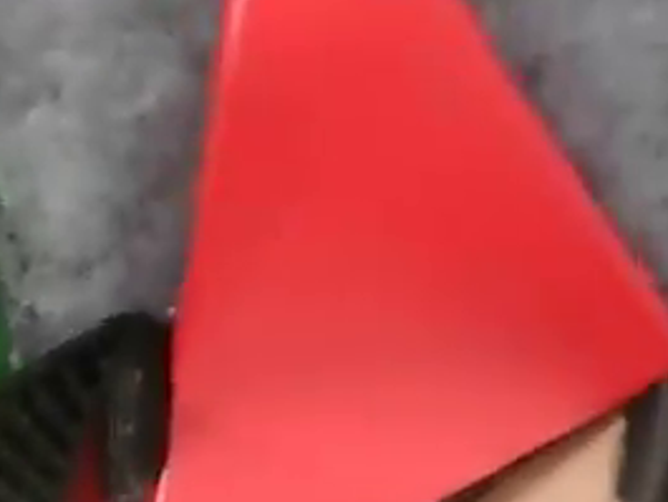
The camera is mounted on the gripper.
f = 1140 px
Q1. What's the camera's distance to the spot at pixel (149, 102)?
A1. About 10.2 cm

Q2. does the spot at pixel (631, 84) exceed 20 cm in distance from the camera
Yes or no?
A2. No

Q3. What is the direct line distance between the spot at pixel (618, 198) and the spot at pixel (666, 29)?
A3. About 1.7 cm

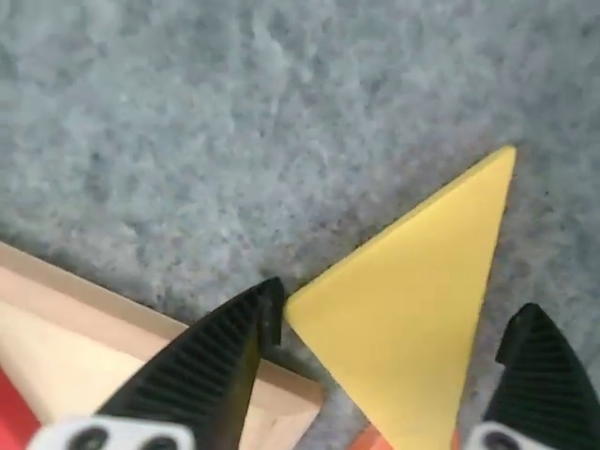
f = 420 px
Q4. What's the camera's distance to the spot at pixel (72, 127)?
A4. About 9.8 cm

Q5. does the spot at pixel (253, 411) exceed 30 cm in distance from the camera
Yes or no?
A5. No

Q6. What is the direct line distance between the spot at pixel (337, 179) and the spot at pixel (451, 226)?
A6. About 2.9 cm

